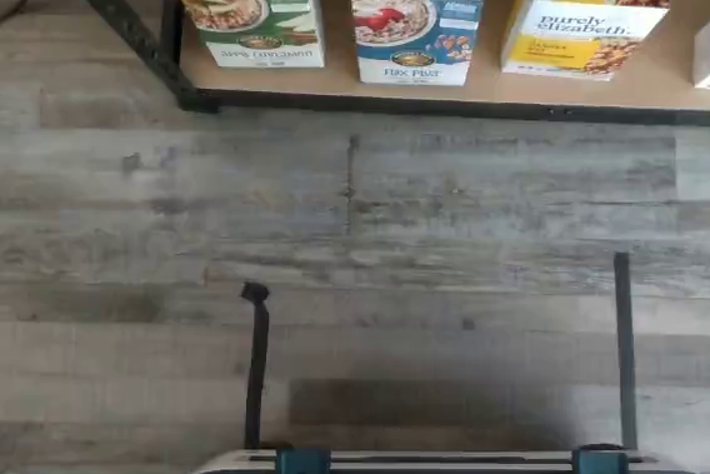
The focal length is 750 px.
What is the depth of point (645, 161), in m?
0.98
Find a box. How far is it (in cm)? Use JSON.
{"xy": [588, 3], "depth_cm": 71.5}
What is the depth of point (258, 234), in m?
0.96
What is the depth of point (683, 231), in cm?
96.6
